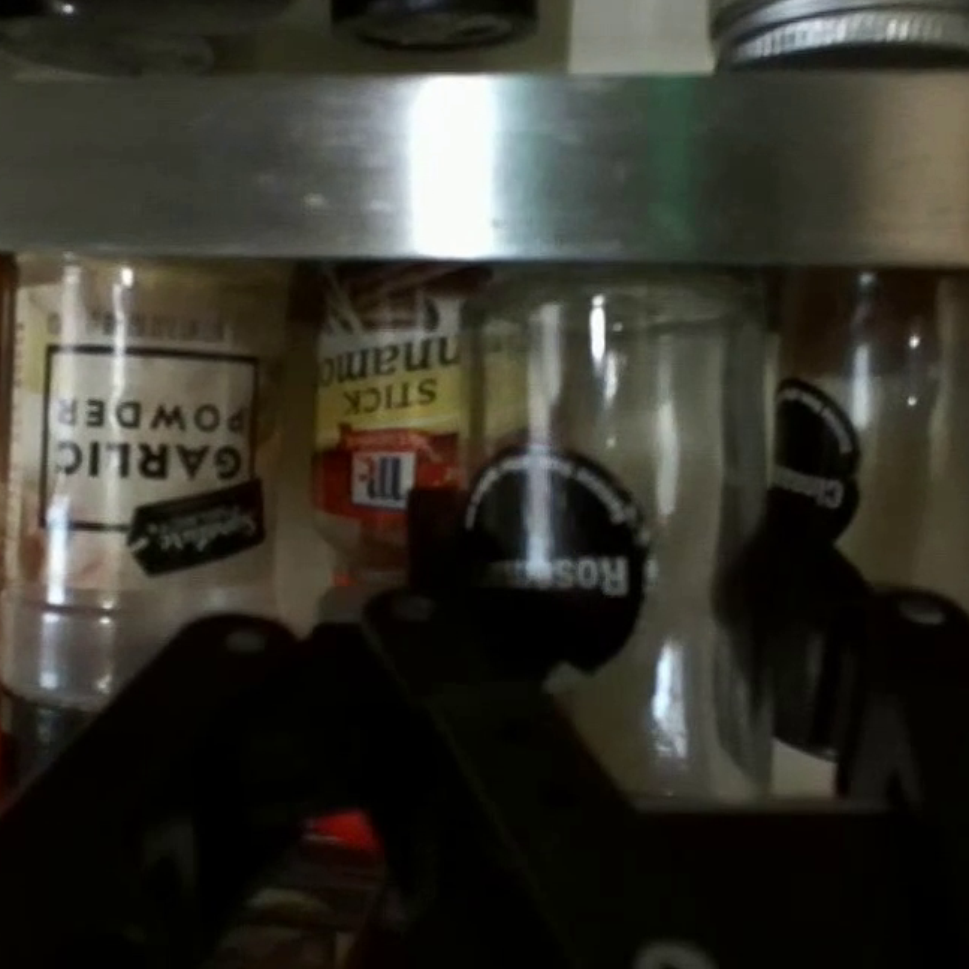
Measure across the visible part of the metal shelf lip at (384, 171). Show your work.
Physical span: about 2.4 cm
Opposite edges: (383, 78), (385, 258)
Span in pixels = sqrt((385 - 383)^2 + (258 - 78)^2) = 180 px
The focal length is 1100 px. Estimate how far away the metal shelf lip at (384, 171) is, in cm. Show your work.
Depth = focal length * physical span / span in pixels = 1100 * 2.4 / 180 = 14.7 cm
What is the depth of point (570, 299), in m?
0.149
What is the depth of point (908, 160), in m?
0.137
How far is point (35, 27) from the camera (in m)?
0.202
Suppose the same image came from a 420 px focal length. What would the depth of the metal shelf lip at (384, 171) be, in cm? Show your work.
Depth = focal length * physical span / span in pixels = 420 * 2.4 / 180 = 5.6 cm
